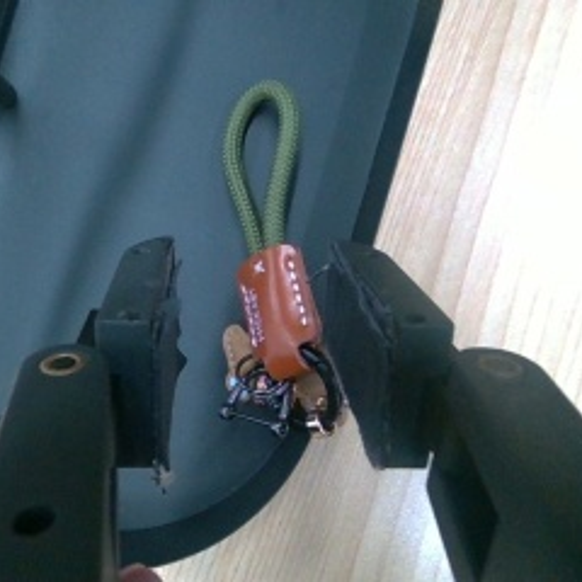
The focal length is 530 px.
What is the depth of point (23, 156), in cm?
19.9
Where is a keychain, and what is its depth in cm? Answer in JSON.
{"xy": [275, 301], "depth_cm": 16.4}
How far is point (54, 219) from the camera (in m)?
0.199
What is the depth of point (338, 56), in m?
0.198
